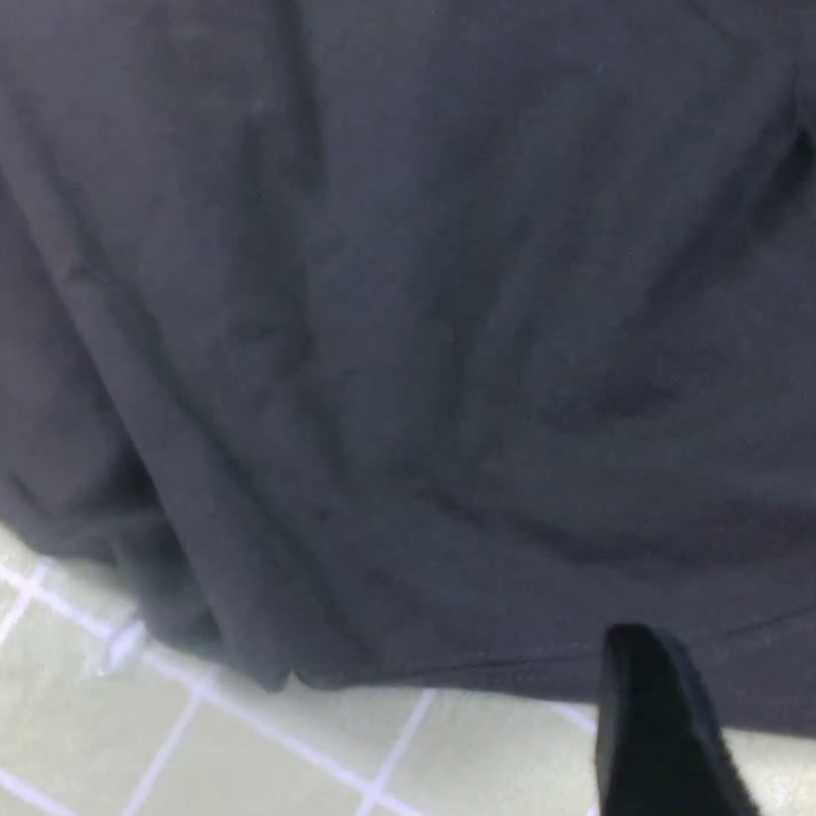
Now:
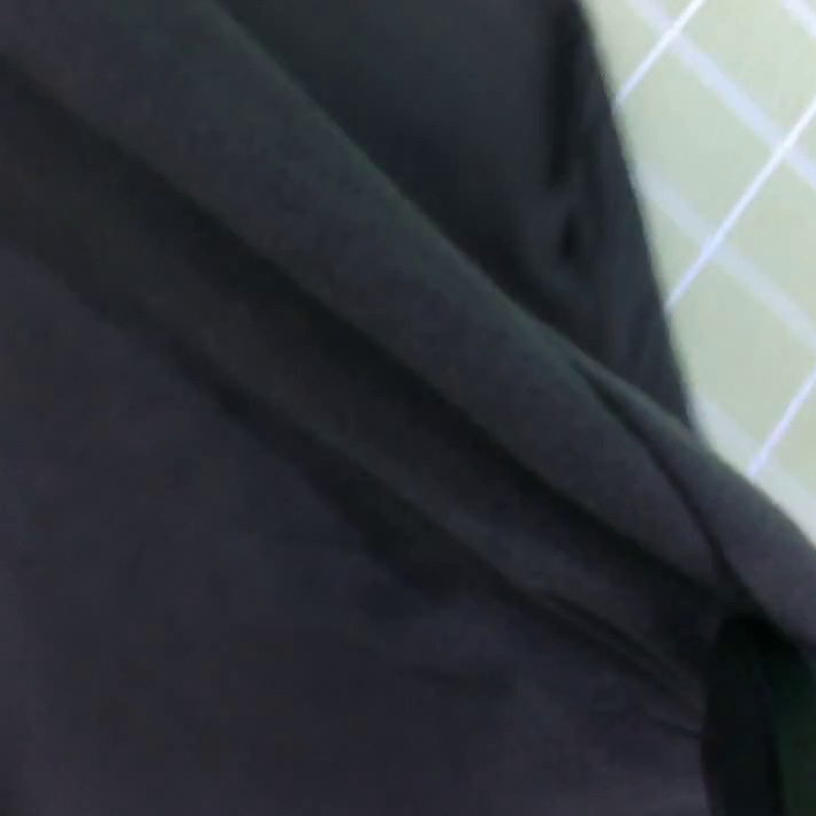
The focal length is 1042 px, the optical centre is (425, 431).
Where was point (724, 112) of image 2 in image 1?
out of view
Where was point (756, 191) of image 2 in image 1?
out of view
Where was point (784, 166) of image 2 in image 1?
out of view
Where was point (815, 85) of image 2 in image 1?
out of view
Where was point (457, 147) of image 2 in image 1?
out of view
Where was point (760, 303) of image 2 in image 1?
out of view
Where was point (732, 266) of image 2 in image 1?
out of view
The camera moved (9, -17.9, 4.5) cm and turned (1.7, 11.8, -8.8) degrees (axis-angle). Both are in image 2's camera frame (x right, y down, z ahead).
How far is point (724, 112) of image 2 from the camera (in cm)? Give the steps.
In image 1: out of view, so can't triangulate
Estimated depth ≈ 31.4 cm
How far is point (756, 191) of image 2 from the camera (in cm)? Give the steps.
In image 1: out of view, so can't triangulate
Estimated depth ≈ 31.4 cm
